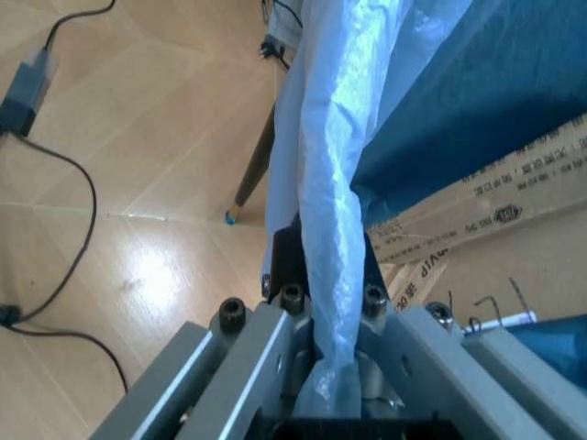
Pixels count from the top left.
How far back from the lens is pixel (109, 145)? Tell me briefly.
About 0.772m from the camera.

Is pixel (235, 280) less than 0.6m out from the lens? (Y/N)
N

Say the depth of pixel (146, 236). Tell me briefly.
0.762m from the camera.

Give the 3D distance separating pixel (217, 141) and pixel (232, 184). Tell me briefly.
The distance is about 0.106m.

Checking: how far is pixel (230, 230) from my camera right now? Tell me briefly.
It's 0.836m away.

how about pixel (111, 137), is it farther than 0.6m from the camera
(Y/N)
Y

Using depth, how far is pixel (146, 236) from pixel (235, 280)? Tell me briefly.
About 0.244m, straight-line.

